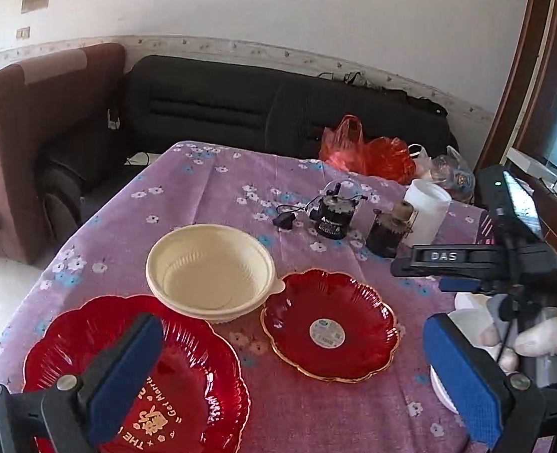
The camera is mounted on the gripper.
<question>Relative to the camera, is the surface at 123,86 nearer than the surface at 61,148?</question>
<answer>no</answer>
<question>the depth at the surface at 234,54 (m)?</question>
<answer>1.53 m</answer>
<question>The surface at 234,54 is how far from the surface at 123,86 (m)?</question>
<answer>0.65 m</answer>
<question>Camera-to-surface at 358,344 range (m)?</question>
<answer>0.34 m</answer>
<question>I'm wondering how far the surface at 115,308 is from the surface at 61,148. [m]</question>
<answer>1.24 m</answer>
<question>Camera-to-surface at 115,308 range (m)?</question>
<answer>0.27 m</answer>
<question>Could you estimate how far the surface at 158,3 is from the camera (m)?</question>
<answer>1.35 m</answer>
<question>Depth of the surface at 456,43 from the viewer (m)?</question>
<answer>1.37 m</answer>
